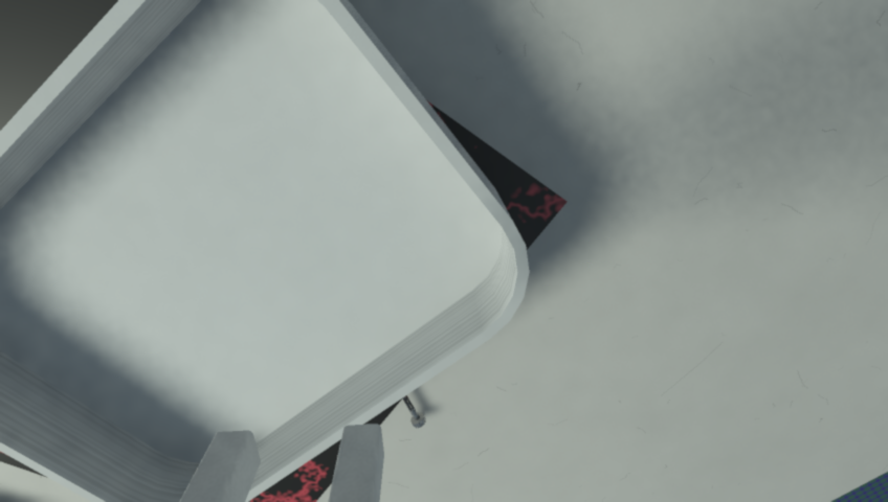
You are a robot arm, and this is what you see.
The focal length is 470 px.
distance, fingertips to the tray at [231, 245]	9.8 cm
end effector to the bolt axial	8.6 cm
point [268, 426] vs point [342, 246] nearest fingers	point [342, 246]
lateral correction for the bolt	right: 2.6 cm
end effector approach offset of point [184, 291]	8.4 cm
